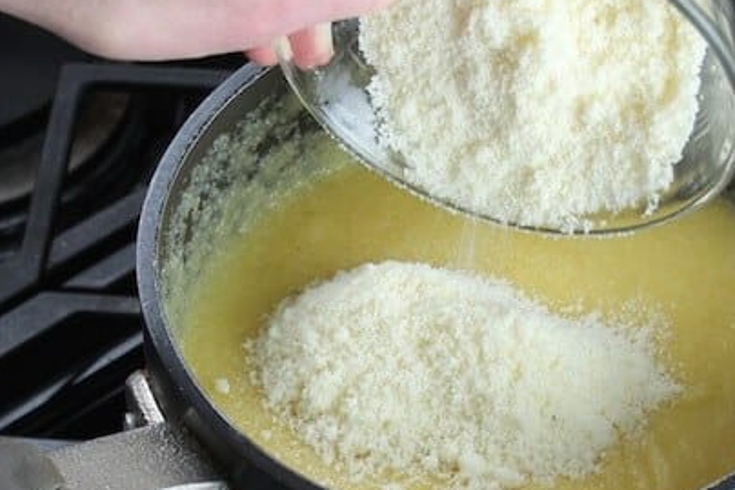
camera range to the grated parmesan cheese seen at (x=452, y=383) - 0.66 metres
